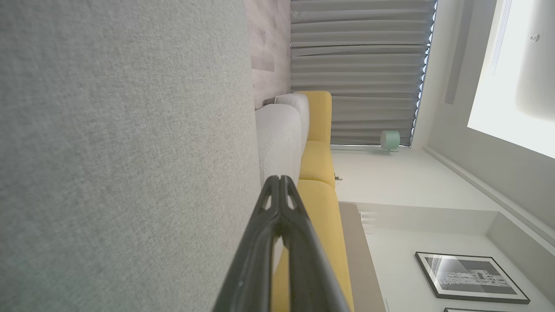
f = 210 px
which one is more distant the spot at (107, 185) or the spot at (318, 126)
[A] the spot at (318, 126)
[B] the spot at (107, 185)
-> A
Figure out whether the spot at (340, 32) or the spot at (486, 189) is nearer the camera.
[A] the spot at (486, 189)
[B] the spot at (340, 32)
-> A
What is the direct line distance between the spot at (486, 189) and the spot at (340, 32)?
[A] 4.91 meters
[B] 1.54 meters
[C] 2.75 meters
[D] 0.86 meters
-> C
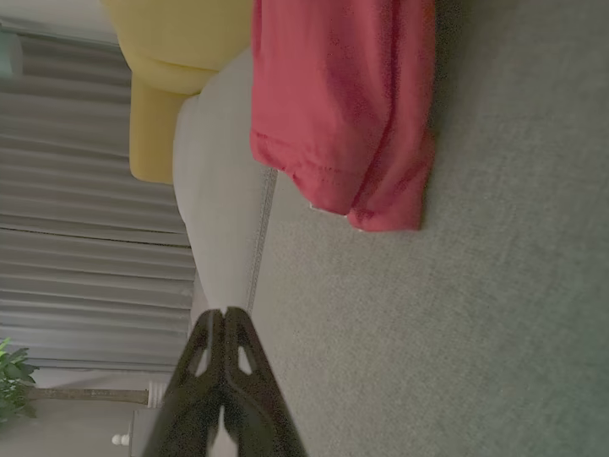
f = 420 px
which one is more distant the spot at (604, 432) or the spot at (430, 284)
[A] the spot at (604, 432)
[B] the spot at (430, 284)
-> B
What is the direct line distance between the spot at (604, 432) and the spot at (27, 242)?
[A] 6.57 meters
[B] 2.53 meters
[C] 10.58 meters
[D] 4.08 meters
-> D
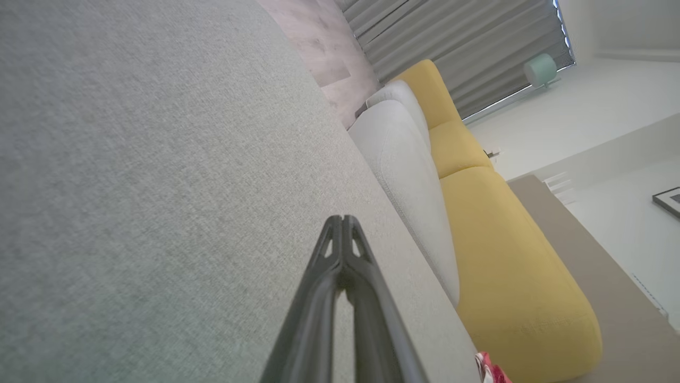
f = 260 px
which one is more distant the spot at (85, 253) or the spot at (132, 121)
[A] the spot at (132, 121)
[B] the spot at (85, 253)
-> A
What is the direct line distance between the spot at (579, 68) and the spot at (426, 35)?
[A] 1.71 meters
[B] 3.61 meters
[C] 1.18 meters
[D] 2.48 meters
-> A
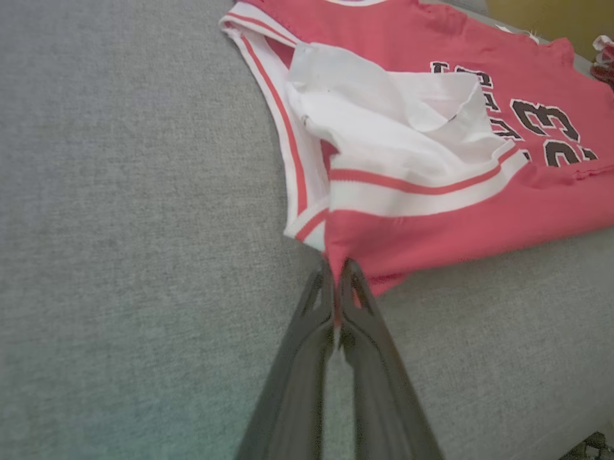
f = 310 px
which one is more distant the spot at (493, 125) or the spot at (157, 355)
[A] the spot at (493, 125)
[B] the spot at (157, 355)
-> A
What is the direct line distance between the spot at (273, 247) and the spot at (106, 375)?
[A] 0.07 meters
[B] 0.15 meters
[C] 0.03 meters
-> A
